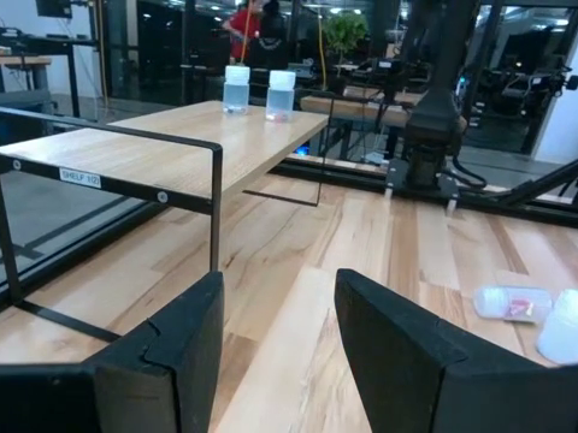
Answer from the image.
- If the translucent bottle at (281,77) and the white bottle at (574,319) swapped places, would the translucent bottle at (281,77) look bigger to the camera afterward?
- Yes
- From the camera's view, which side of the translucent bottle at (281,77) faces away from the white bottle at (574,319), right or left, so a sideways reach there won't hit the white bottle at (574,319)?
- Left
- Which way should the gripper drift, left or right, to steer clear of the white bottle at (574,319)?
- Left
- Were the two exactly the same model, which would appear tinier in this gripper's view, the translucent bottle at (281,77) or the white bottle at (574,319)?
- The translucent bottle
